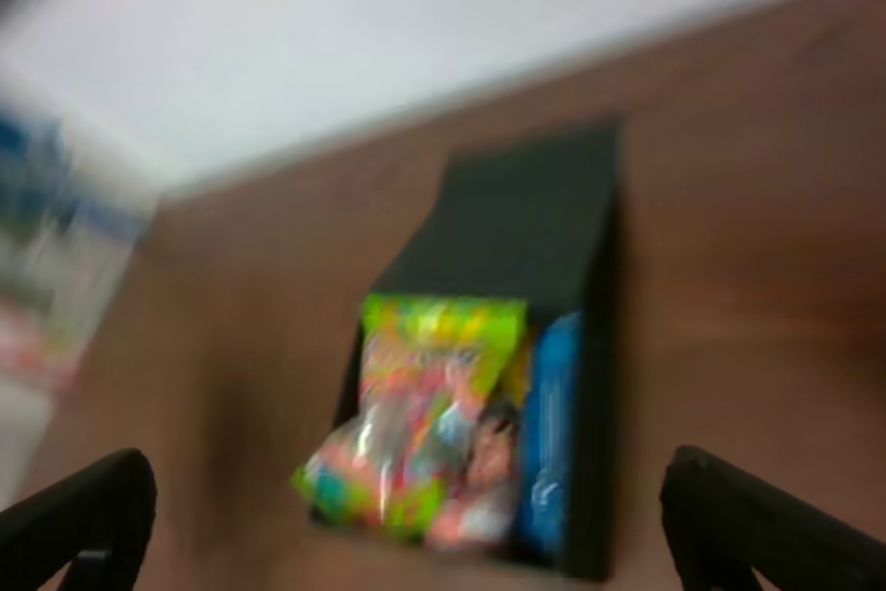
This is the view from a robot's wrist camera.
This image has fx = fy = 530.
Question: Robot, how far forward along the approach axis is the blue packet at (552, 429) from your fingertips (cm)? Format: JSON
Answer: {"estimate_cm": 21.1}

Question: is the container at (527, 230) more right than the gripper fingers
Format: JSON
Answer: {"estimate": true}

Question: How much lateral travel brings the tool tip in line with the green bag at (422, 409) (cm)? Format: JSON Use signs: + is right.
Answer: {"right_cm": 1.4}

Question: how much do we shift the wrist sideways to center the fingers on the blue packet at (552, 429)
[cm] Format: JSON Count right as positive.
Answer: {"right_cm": 9.9}

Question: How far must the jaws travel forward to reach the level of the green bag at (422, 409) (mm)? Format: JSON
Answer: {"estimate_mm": 232}

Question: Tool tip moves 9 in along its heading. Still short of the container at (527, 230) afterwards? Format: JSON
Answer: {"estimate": true}

